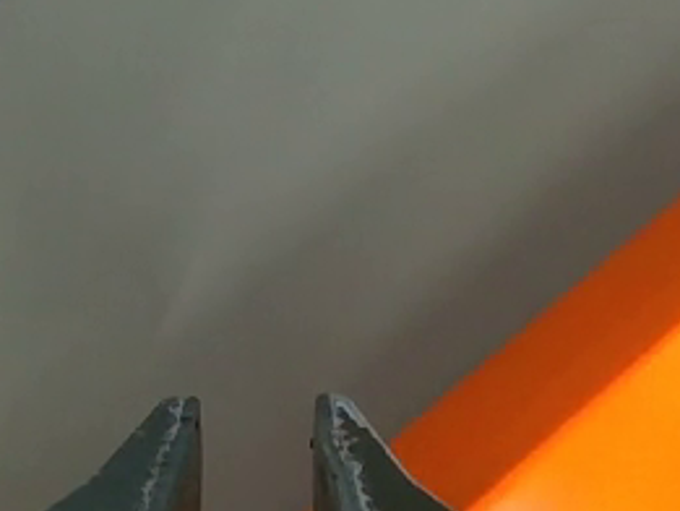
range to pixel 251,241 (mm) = 201
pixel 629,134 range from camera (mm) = 220
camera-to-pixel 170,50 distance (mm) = 201
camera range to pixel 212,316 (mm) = 198
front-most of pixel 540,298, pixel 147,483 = pixel 147,483
